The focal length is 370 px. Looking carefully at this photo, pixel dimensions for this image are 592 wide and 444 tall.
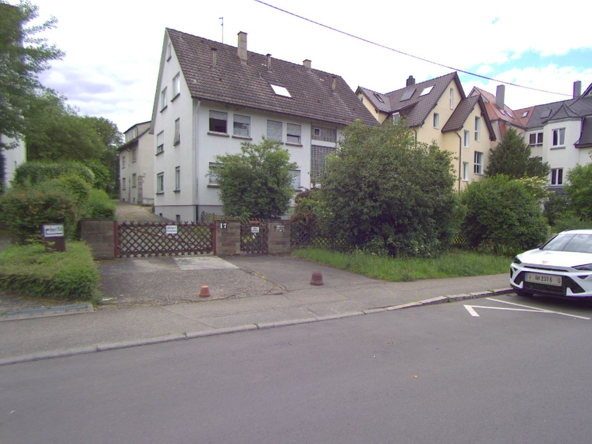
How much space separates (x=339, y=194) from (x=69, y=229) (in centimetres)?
780

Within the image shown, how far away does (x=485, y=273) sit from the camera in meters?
7.92

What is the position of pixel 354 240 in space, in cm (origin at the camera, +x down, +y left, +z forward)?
(48, -162, 992)

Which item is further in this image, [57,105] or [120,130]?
[120,130]

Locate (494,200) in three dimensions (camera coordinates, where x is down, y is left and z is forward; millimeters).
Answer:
(-858, -8162, 14652)

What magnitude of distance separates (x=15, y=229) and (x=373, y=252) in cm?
726

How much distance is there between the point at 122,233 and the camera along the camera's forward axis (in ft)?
31.3

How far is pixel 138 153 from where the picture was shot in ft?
140

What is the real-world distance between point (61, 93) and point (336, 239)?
1360 cm

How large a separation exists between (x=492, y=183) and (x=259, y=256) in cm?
1178

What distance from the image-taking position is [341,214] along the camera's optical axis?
12.1m

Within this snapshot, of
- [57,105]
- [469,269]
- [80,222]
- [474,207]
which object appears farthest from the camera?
[57,105]

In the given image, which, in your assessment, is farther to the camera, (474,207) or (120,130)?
(120,130)

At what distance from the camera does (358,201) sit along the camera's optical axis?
461 inches

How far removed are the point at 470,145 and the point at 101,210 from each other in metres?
32.4

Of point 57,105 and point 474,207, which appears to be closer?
point 474,207

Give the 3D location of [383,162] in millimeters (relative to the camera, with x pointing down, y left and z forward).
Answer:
(-1727, -2654, 10906)

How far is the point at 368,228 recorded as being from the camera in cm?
1184

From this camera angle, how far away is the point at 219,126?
20.9 m

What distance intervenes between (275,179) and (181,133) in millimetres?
8183

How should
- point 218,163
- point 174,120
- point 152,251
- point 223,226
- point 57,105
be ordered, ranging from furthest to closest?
1. point 57,105
2. point 174,120
3. point 218,163
4. point 223,226
5. point 152,251

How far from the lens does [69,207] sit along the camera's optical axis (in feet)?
28.9

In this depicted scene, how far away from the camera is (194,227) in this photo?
1190cm
